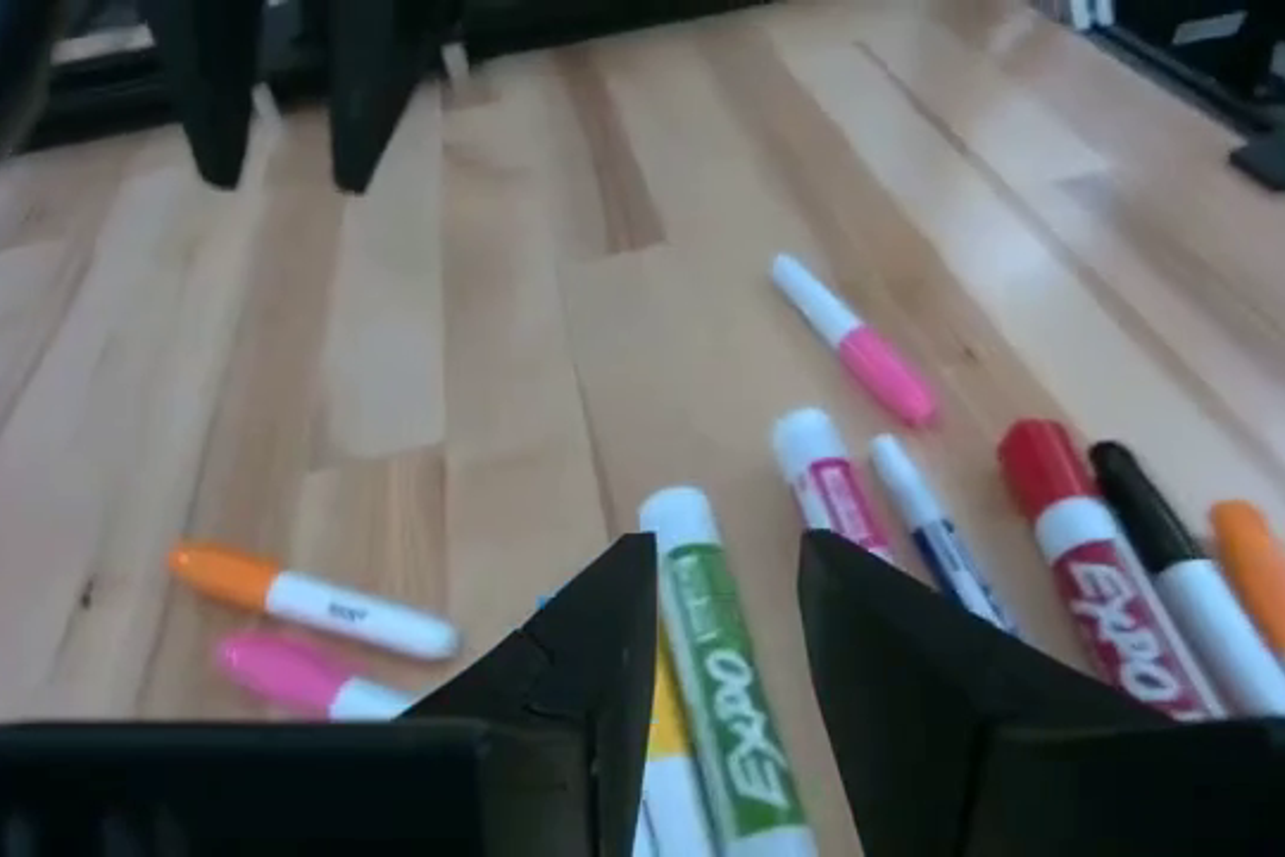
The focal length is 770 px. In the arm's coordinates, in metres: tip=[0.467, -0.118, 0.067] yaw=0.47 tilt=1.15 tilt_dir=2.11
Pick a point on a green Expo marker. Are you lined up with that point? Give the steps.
Green Expo marker: pixel (717, 679)
Where the gripper would land if it went straight down: (765, 742)
Offset right in the image ≈ -0.008 m
Offset up in the image ≈ 0.013 m
Image right, in the arm's axes = (cos(yaw), sin(yaw)) = (cos(0.47), sin(0.47)) = (0.892, 0.453)
Image up, in the arm's axes = (-sin(yaw), cos(yaw)) = (-0.453, 0.892)
Move = offset right × image right + offset up × image up = -0.008 × (0.892, 0.453) + 0.013 × (-0.453, 0.892) = (-0.013, 0.008) m
Goal = tip + move = (0.467, -0.118) + (-0.013, 0.008) = (0.454, -0.110) m
Distance to move = √((-0.013)² + 0.008²) = 0.015 m
Lined up (within 0.02 m)? 0.015 < 0.02, so yes
